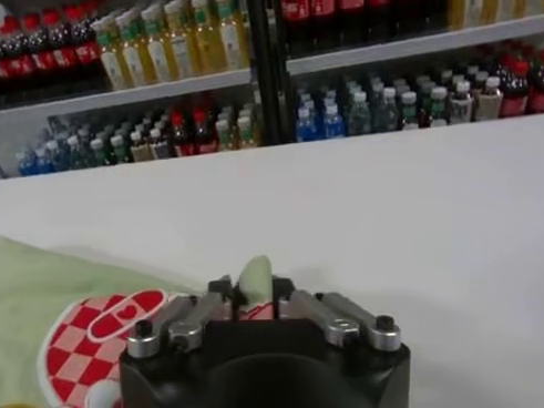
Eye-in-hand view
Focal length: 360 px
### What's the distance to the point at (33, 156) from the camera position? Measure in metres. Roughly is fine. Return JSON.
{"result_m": 1.22}

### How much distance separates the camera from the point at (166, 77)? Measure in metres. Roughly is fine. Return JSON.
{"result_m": 1.06}

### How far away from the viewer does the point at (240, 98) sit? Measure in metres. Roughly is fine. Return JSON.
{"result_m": 1.23}

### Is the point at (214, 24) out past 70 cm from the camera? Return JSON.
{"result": true}

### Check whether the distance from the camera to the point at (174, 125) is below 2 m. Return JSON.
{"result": true}

